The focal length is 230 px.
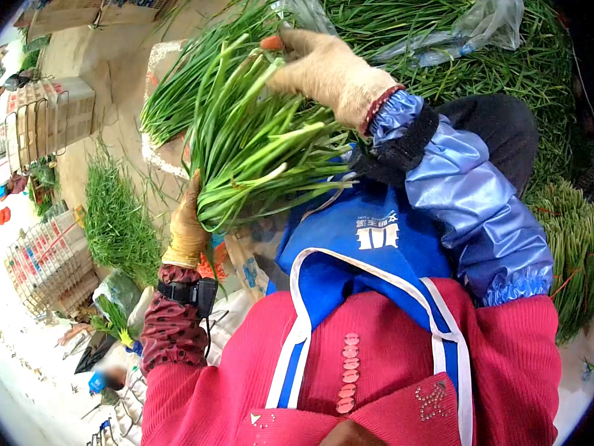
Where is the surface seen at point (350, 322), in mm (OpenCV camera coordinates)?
(45, 82, 173)

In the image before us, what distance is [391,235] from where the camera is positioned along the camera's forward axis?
243mm

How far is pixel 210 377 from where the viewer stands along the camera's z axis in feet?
0.617

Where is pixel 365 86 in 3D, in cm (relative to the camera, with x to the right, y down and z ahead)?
(5.7, -11.1, 15.6)

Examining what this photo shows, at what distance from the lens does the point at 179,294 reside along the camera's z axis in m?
0.328

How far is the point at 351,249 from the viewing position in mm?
252

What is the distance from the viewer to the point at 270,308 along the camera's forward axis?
0.219m

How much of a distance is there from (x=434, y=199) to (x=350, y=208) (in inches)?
5.37

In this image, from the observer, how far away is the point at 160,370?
0.220m

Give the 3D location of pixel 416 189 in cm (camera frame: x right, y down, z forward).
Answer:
(11.3, -3.2, 19.3)

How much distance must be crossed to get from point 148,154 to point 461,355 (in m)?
0.889

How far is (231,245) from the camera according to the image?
0.396 meters

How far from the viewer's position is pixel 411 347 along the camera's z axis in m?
0.137

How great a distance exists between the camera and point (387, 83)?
0.522ft
